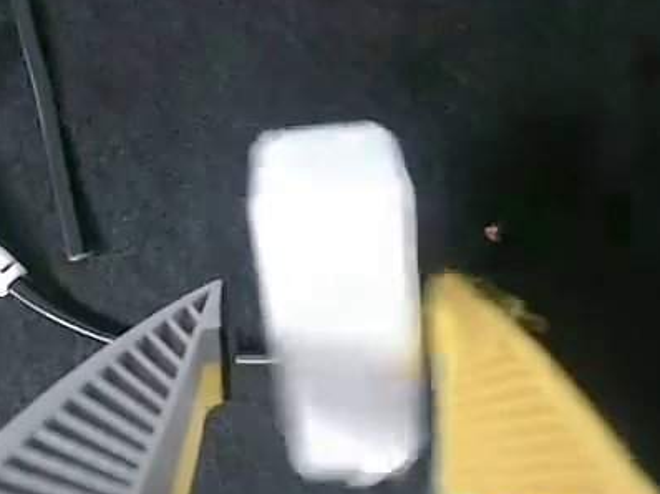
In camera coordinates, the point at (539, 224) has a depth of 14.7 centimeters.
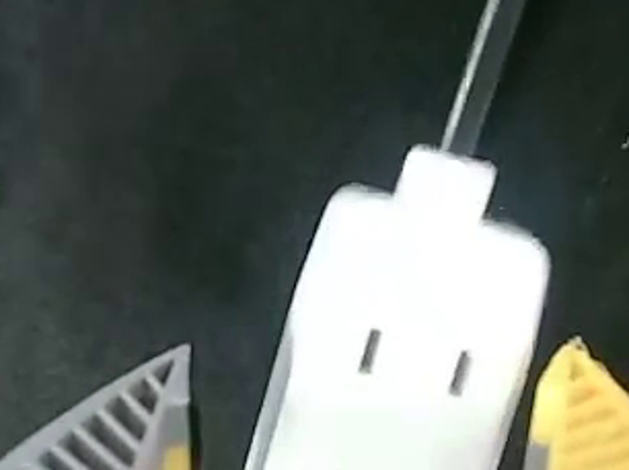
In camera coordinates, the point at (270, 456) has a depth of 12.0 centimeters.
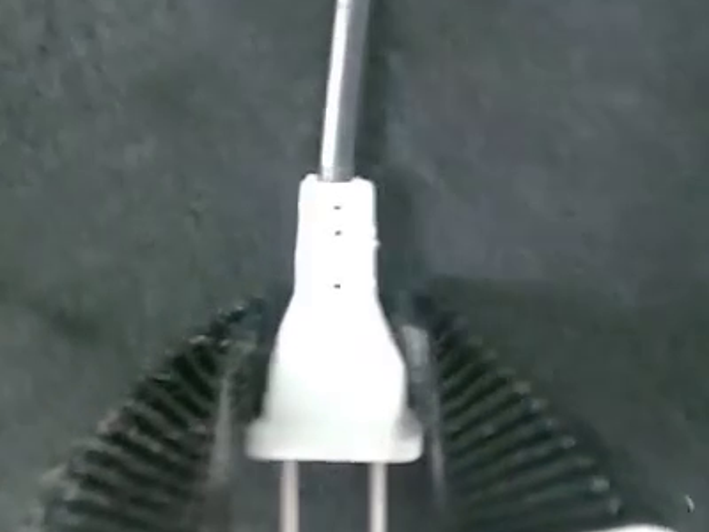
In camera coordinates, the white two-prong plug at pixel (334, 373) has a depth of 11.5 centimeters.
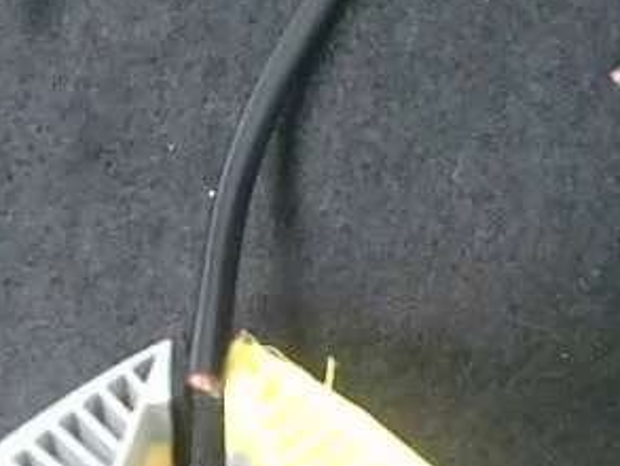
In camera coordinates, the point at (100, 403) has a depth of 11.2 centimeters.
